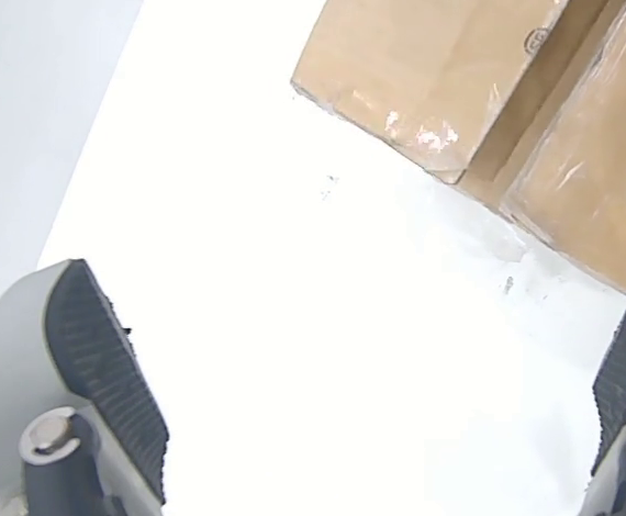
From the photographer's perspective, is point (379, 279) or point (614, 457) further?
point (379, 279)

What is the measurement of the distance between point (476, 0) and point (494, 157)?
68 mm

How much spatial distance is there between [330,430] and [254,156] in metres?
0.252

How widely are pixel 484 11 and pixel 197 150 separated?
0.346 m

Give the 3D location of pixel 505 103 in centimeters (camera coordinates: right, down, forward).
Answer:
(8.1, -6.5, 21.6)

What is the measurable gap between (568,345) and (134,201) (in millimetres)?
432

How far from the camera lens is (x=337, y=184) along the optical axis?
441 millimetres

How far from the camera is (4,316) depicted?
93 mm

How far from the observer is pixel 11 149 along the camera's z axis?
5.537 feet

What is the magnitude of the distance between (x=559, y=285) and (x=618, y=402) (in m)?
0.286

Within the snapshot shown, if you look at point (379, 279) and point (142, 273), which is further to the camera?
point (142, 273)

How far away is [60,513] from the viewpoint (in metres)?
0.071

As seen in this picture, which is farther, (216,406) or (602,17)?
(216,406)

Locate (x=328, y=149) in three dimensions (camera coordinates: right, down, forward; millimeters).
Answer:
(14, -90, 444)

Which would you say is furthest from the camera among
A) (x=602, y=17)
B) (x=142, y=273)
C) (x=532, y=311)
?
(x=142, y=273)

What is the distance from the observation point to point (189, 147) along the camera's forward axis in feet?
1.700

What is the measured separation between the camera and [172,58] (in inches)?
20.57

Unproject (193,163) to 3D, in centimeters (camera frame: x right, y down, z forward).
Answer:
(-11.2, -9.0, 51.6)

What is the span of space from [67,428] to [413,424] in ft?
1.215

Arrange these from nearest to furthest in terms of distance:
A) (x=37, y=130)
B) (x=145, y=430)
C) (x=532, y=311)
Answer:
(x=145, y=430)
(x=532, y=311)
(x=37, y=130)

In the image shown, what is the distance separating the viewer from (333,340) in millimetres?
449

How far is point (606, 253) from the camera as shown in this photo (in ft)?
0.635

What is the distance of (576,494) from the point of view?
1.161 feet
